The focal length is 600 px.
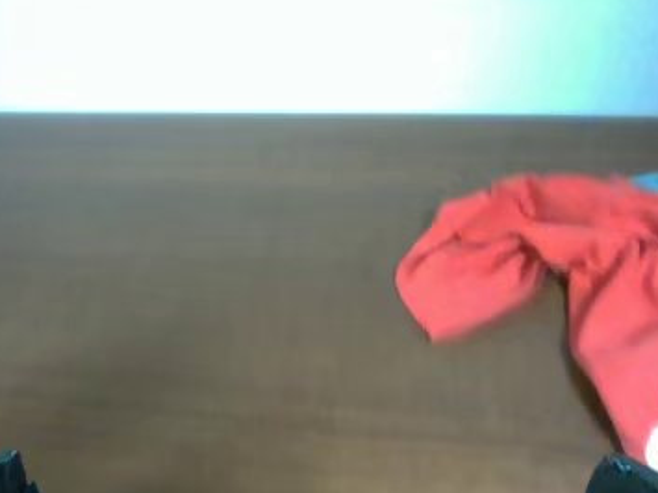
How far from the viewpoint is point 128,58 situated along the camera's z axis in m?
0.647

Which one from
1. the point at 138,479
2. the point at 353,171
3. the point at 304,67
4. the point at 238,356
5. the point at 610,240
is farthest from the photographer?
the point at 304,67

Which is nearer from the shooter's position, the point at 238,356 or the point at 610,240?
the point at 238,356

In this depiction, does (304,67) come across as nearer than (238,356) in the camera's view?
No

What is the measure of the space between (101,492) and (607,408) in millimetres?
282

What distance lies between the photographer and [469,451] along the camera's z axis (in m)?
0.332

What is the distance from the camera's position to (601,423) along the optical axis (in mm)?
346

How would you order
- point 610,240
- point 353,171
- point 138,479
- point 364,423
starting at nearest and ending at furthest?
point 138,479 < point 364,423 < point 610,240 < point 353,171

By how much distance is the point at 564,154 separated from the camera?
1.916 ft

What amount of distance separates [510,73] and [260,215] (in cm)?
31.1

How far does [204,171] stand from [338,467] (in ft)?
1.109

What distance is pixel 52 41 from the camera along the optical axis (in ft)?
2.102

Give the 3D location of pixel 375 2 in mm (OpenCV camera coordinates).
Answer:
(45, -238, 597)

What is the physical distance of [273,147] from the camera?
611 millimetres

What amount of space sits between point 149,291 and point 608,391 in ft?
1.026

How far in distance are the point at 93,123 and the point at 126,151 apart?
0.279ft

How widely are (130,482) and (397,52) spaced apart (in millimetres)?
482

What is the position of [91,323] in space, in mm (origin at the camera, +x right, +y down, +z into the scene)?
(-168, 55, 417)

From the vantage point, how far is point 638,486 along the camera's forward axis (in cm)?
8.2

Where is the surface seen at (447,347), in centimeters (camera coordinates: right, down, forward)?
(7.7, 6.6, 39.3)

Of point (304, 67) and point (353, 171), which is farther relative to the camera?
point (304, 67)

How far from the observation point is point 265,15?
2.004ft

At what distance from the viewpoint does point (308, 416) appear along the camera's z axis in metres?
0.353
